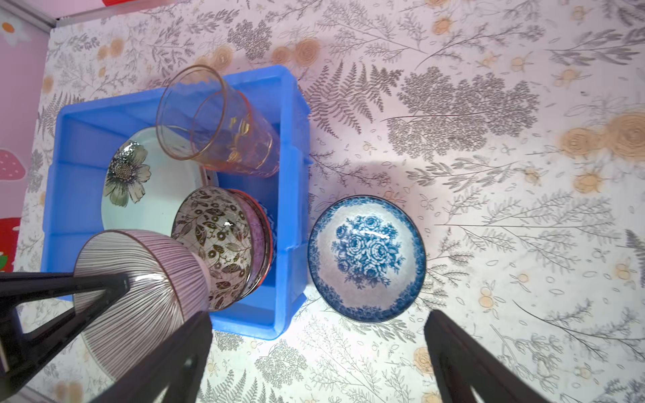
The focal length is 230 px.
Suppose another picture is butted against this photo's right edge. Is the pink-striped bowl located at column 169, row 269 nearer that shared border than the opposite edge?
no
When the pink-striped bowl located at column 169, row 269 is dragged toward the photo's centre, which side of it trails, right or left?
left
